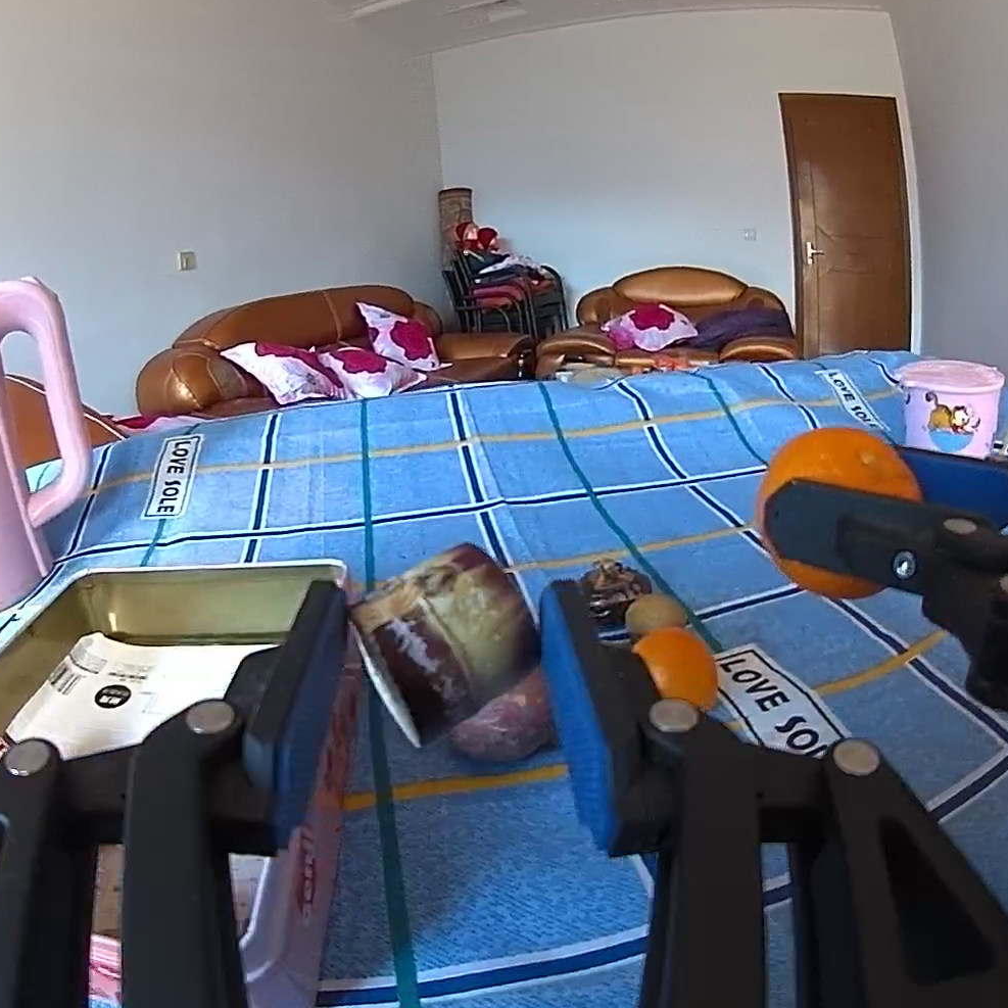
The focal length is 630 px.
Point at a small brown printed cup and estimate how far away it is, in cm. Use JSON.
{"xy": [454, 640], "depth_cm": 10.8}
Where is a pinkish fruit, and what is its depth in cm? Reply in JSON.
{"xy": [506, 727], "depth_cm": 18.6}
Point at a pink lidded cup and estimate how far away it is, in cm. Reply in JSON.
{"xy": [950, 411], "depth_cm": 36.4}
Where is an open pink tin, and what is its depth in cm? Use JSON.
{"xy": [153, 631], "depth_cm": 29.1}
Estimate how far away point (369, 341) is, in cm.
318.9
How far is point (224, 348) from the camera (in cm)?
254.9
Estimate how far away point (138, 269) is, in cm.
241.6
